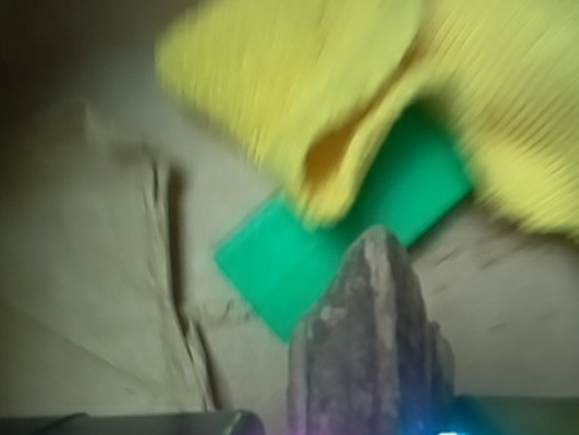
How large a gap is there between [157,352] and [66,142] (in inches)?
2.45

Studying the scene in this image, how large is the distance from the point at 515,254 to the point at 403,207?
0.033m

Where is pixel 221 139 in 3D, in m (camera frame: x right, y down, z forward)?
(-0.018, -0.021, 0.138)

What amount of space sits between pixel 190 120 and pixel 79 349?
68 mm

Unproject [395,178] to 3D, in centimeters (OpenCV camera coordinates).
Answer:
(2.5, -0.9, 12.0)

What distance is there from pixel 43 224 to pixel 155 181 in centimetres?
3.4

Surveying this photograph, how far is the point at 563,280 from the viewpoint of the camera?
0.121 m

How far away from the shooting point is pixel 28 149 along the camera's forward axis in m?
0.143

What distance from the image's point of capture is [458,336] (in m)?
0.123

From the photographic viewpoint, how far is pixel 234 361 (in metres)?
0.128

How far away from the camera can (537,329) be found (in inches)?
4.74

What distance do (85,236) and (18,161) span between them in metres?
0.029

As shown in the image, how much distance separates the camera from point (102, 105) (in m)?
0.141

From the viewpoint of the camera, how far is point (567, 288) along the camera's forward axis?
120 mm

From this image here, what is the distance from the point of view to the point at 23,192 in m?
0.142

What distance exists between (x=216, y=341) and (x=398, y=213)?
0.187 ft

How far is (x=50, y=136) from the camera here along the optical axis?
0.142 meters

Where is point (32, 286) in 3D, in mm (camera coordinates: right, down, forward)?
(-70, 19, 139)
